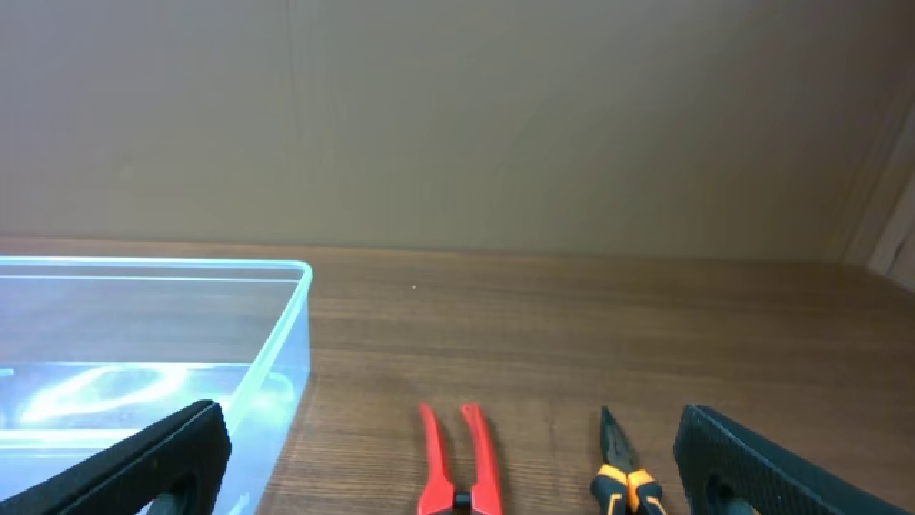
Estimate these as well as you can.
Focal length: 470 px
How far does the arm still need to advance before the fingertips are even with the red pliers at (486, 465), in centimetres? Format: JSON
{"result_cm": 14.3}
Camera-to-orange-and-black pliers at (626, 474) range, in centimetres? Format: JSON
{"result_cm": 29.1}
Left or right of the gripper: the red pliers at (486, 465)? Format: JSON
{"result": "right"}
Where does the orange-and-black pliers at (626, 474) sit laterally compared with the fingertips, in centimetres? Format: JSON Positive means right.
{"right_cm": 10.9}
